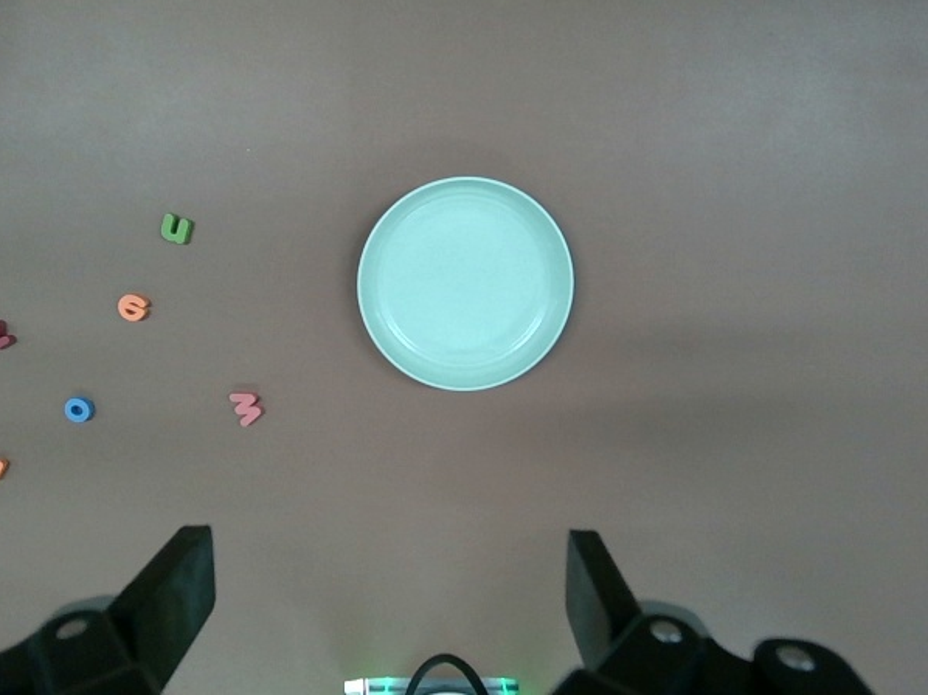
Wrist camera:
Along the line the hand is pointing, how far ahead of the fingertips does the plate located at (467, 264) lie in inches?
about 16.3 inches
left or right to line up w/ the plate located at (467, 264)?
right
Self-check: in my camera frame, up or down to aim at the plate located at (467, 264)?
up
